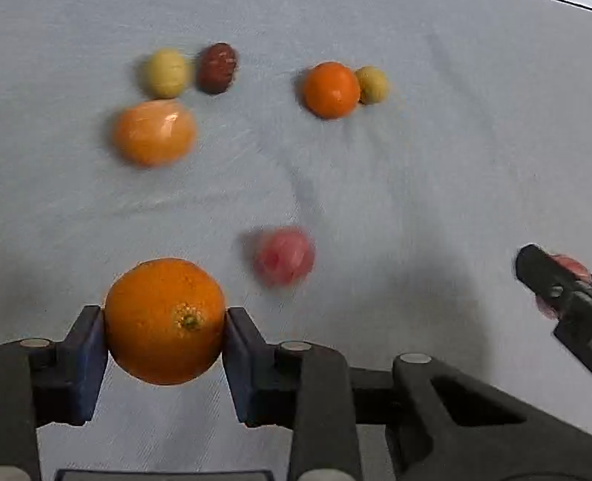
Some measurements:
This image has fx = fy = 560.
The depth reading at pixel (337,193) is 329 mm.
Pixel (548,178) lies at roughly 434 mm from the camera.
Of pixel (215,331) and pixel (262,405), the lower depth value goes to pixel (262,405).
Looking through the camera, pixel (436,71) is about 417 mm away.
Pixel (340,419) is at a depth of 82 mm.
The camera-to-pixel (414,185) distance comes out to 359 mm.
